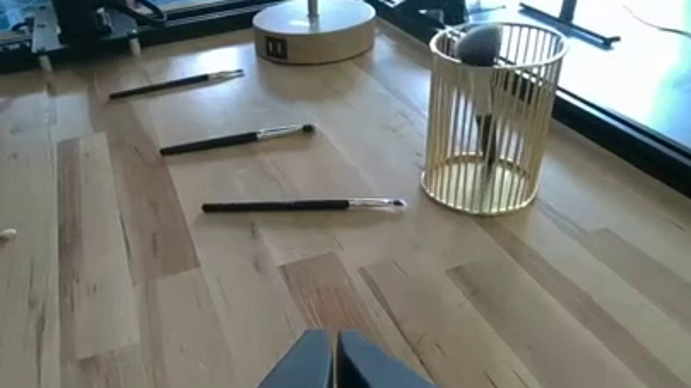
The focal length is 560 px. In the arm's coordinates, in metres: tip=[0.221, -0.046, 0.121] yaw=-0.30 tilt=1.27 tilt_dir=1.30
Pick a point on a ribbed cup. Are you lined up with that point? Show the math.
Ribbed cup: pixel (493, 115)
Where the gripper would land if lowered vertically: below the image
Gap right in the image ≈ 0.110 m
Gap up in the image ≈ 0.244 m
Image right, in the arm's axes = (cos(yaw), sin(yaw)) = (cos(-0.30), sin(-0.30)) = (0.955, -0.296)
Image up, in the arm's axes = (-sin(yaw), cos(yaw)) = (0.296, 0.955)
Move = gap right × image right + gap up × image up = 0.110 × (0.955, -0.296) + 0.244 × (0.296, 0.955) = (0.177, 0.200) m
Goal = tip + move = (0.221, -0.046) + (0.177, 0.200) = (0.398, 0.154) m
Distance to move = √(0.177² + 0.200²) = 0.267 m
Lined up (within 0.02 m)? 0.267 ≥ 0.02, so no
